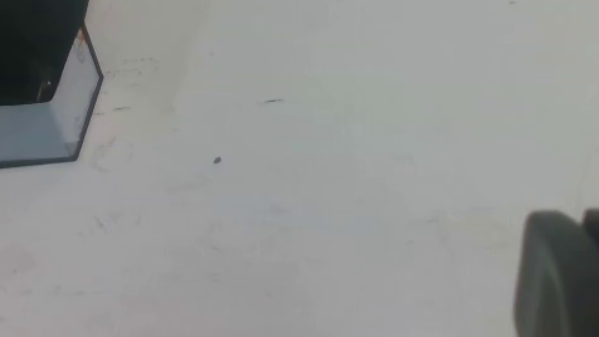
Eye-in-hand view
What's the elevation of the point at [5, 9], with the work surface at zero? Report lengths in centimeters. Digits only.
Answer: 4.4
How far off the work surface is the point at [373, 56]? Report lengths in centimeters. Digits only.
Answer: 0.0
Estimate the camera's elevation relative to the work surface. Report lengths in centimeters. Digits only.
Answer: 23.7
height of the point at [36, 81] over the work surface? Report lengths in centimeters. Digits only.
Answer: 3.5
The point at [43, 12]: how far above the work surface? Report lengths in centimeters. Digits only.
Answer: 4.2
